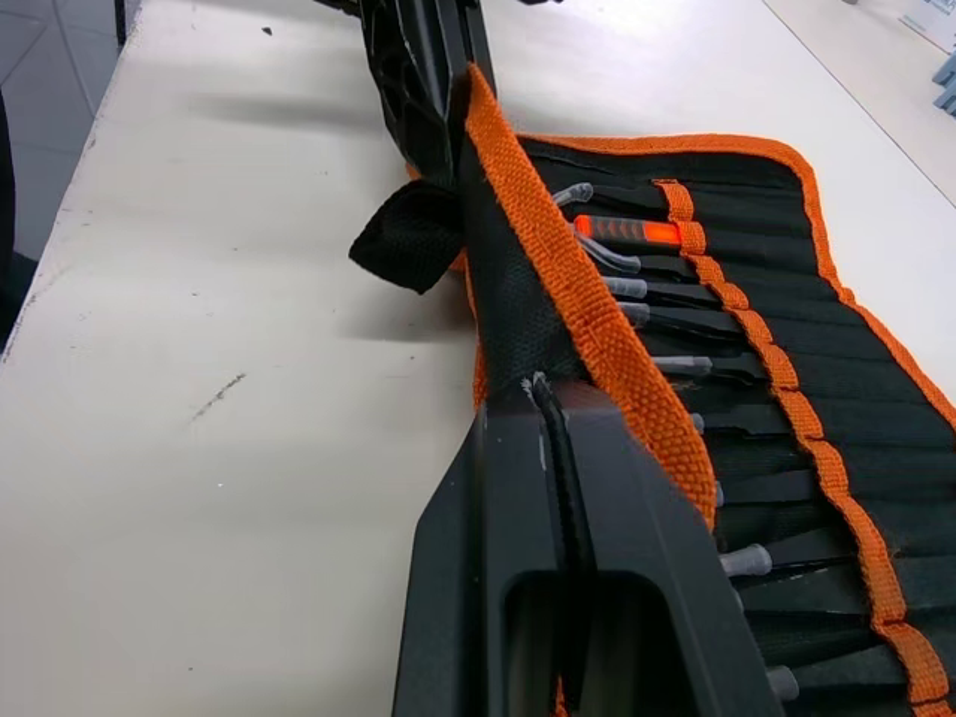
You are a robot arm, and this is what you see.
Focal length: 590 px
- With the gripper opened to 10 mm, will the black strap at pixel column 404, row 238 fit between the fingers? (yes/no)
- no
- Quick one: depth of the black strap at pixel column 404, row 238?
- about 145 mm
